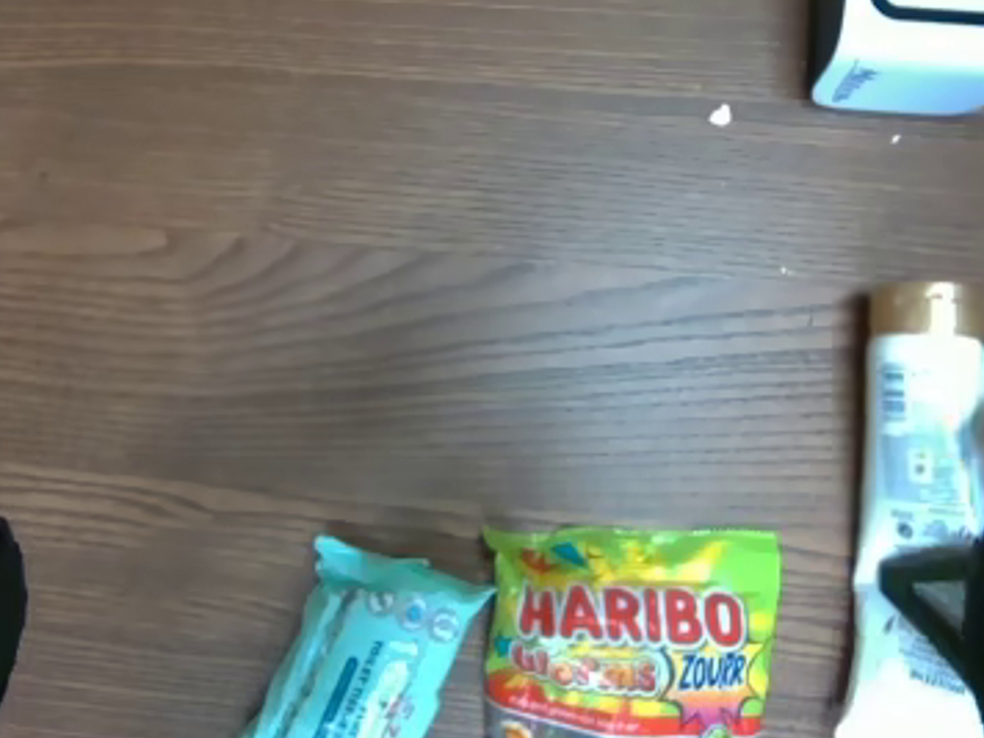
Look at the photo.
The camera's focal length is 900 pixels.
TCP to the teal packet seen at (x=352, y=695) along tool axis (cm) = 19.3
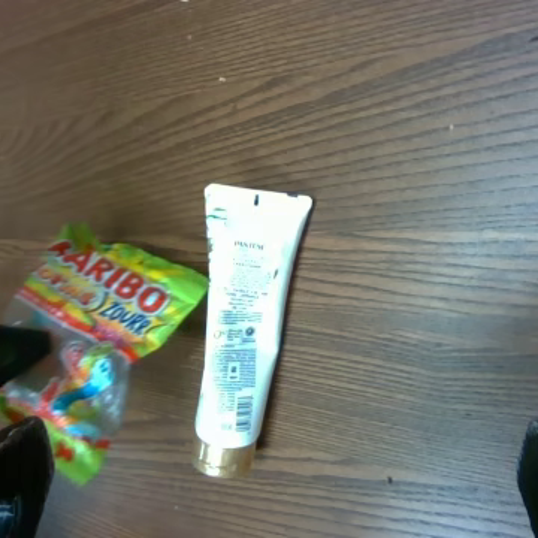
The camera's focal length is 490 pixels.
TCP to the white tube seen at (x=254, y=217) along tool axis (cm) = 26.2
